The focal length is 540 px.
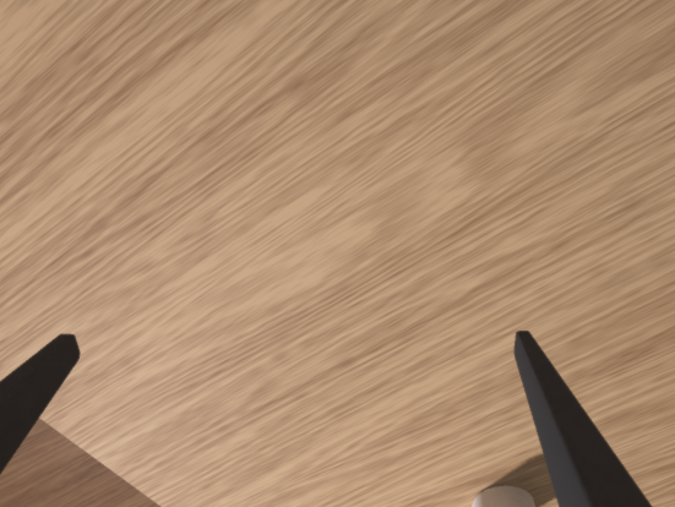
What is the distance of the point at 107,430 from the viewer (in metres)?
0.32

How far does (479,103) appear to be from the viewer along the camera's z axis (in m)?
0.21

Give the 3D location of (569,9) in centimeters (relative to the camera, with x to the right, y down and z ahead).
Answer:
(8.4, -8.9, 18.9)

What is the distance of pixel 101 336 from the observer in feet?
0.94

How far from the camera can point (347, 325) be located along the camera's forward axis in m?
0.27

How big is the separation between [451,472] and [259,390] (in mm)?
124

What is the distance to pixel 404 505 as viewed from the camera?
339 millimetres

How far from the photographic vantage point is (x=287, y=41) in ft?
0.67

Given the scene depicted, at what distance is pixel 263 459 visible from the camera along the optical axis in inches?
12.83

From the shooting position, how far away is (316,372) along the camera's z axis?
0.29 metres

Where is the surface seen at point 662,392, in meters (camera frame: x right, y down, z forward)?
(0.171, 0.073, 0.278)

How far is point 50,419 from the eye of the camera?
0.32m

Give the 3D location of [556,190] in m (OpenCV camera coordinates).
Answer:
(0.094, -0.027, 0.225)
